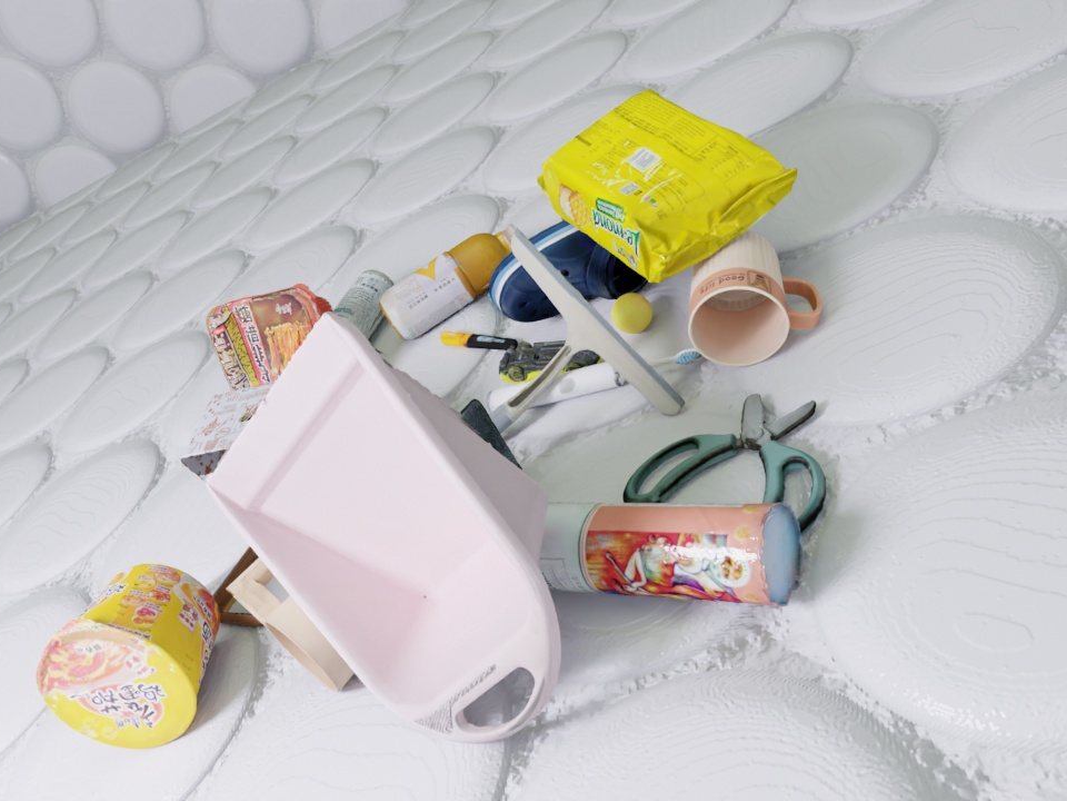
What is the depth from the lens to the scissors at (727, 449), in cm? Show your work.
Opposite edges: (631, 475), (823, 507)
Real span parallel to the image plane ≈ 15.1 cm
Span in the image = √((823 − 631)² + (507 − 475)²) = 195 px
Focal length ≈ 1020 px
Depth = focal length × real span / span in the image = 1020 × 15.1 / 195 = 79.0 cm
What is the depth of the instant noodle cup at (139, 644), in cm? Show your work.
Opposite edges: (136, 565), (136, 748)
Real span parallel to the image plane ≈ 16.3 cm
Span in the image = 748 − 565 = 183 px
Depth = focal length × real span / span in the image = 1020 × 16.3 / 183 = 90.9 cm
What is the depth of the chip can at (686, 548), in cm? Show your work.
Opposite edges: (539, 555), (799, 553)
Real span parallel to the image plane ≈ 18.8 cm
Span in the image = √((799 − 539)² + (555 − 553)²) = 260 px
Depth = focal length × real span / span in the image = 1020 × 18.8 / 260 = 73.8 cm
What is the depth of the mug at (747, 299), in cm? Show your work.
Opposite edges: (704, 358), (810, 283)
Real span parallel to the image plane ≈ 11.5 cm
Span in the image = √((810 − 704)² + (358 − 283)²) = 130 px
Depth = focal length × real span / span in the image = 1020 × 11.5 / 130 = 90.2 cm
